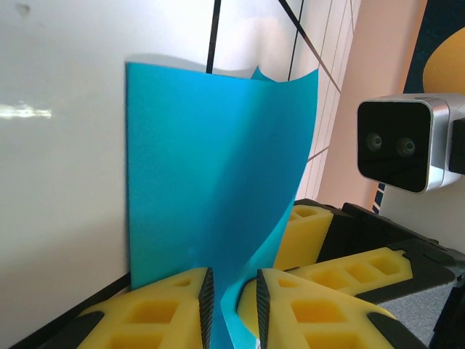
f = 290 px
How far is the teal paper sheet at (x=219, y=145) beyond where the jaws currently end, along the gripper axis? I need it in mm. 21
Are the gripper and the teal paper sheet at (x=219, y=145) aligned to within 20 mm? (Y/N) N
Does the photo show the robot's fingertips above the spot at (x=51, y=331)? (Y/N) Y
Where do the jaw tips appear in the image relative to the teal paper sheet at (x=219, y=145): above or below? below
